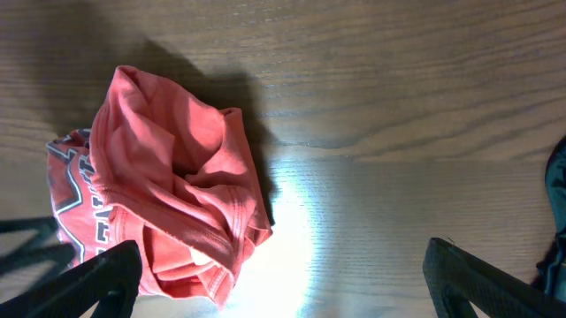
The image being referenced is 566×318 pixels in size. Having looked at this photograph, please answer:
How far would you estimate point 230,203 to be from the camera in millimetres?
247

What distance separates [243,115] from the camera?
285mm

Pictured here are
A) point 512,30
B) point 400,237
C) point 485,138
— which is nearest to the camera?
point 512,30

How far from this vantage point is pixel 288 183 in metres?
0.30

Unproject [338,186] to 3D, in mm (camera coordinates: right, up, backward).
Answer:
(60, -30, -296)

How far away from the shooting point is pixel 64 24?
28.1cm

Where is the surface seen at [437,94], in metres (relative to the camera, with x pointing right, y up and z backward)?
(0.141, 0.057, -0.256)

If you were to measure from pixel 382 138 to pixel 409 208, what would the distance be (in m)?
0.08

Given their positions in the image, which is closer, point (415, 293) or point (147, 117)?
point (147, 117)

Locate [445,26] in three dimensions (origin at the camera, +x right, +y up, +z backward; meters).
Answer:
(0.139, 0.110, -0.240)

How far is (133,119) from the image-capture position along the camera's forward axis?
0.24m

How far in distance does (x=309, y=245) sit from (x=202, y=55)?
22.9cm

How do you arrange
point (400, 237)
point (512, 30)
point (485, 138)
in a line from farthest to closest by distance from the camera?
1. point (400, 237)
2. point (485, 138)
3. point (512, 30)

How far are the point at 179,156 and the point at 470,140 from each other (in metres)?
0.27

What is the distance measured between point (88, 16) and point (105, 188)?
0.18 m

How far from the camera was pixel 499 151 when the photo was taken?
264mm

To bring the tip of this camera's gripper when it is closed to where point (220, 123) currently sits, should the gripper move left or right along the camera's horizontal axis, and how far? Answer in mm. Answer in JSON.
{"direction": "left", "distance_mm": 52}

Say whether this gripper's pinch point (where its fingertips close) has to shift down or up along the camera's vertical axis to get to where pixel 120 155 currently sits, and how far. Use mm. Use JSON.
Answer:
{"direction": "up", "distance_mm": 37}

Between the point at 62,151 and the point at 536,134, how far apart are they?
1.423ft

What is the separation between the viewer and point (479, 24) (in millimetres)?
236

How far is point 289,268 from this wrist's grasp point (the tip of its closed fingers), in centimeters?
25.8

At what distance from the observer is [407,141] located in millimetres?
273

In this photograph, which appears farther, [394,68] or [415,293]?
[415,293]

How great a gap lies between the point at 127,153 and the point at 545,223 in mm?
395

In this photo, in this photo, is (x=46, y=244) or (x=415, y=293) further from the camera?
(x=415, y=293)

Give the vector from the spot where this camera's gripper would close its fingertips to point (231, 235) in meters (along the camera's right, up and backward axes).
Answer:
(-0.043, -0.034, -0.159)

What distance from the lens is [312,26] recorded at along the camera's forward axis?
9.97 inches
